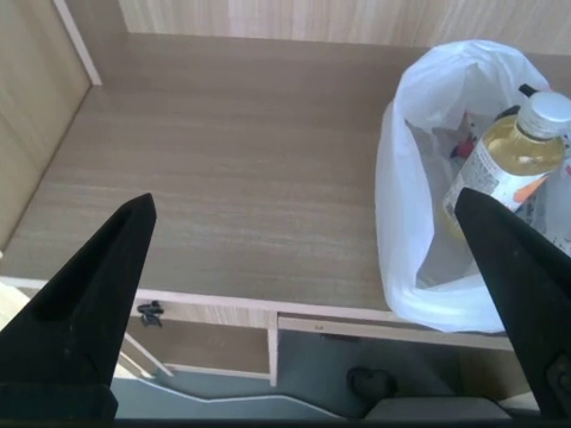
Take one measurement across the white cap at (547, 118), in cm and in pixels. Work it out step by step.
Actual size ≈ 3.9 cm
Opposite edges: (547, 92), (547, 138)
Size in pixels = 138 − 92 = 46 px
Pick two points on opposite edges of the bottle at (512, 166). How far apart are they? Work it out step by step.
Actual size ≈ 6.7 cm
Opposite edges: (483, 137), (535, 189)
Size in pixels = √((535 − 483)² + (189 − 137)²) = 74 px
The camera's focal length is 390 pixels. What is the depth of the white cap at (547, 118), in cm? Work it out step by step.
Depth = focal length × actual size ÷ size in pixels = 390 × 3.9 ÷ 46 = 33.1 cm
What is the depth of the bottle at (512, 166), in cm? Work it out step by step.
Depth = focal length × actual size ÷ size in pixels = 390 × 6.7 ÷ 74 = 35.3 cm
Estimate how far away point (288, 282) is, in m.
0.413
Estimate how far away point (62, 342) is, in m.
0.078
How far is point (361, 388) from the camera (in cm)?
99.4
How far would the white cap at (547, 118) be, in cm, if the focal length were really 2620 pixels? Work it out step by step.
Depth = focal length × actual size ÷ size in pixels = 2620 × 3.9 ÷ 46 = 222.1 cm
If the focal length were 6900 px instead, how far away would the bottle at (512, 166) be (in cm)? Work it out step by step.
Depth = focal length × actual size ÷ size in pixels = 6900 × 6.7 ÷ 74 = 624.7 cm
